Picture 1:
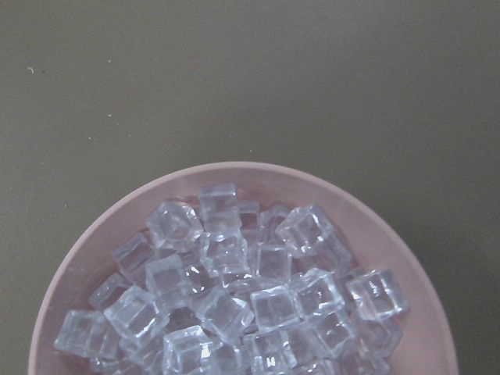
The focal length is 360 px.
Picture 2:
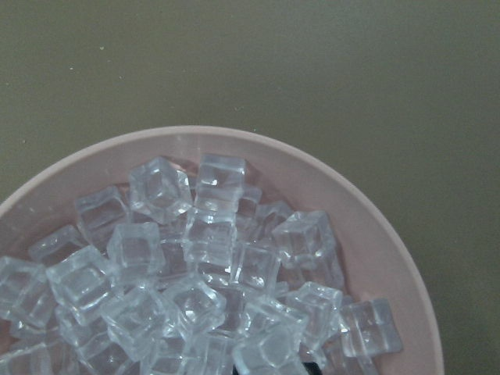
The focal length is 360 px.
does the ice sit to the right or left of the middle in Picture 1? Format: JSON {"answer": "right"}
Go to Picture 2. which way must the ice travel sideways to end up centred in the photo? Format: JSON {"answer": "right"}
